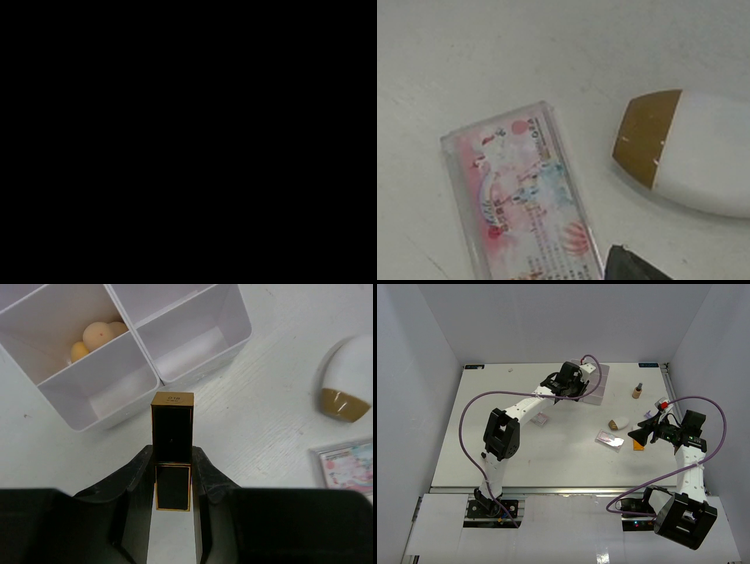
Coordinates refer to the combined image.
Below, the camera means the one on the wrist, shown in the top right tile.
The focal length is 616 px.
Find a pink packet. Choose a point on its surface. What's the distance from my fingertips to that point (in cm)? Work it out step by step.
Where the fingertips would meet: at (459, 265), depth ≈ 14.9 cm
Pink packet: at (524, 219), depth ≈ 31.5 cm
Forward = object depth - fingertip depth = 31.5 - 14.9 = 16.6 cm
Right of the fingertips ≈ 2.6 cm
Down from the fingertips ≈ -0.5 cm
Distance = √(forward² + right² + down²) = √(16.6² + 2.6² + (-0.5)²) = 16.8 cm
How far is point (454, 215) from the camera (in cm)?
34.1
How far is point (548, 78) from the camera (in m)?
0.36
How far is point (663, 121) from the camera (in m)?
0.30
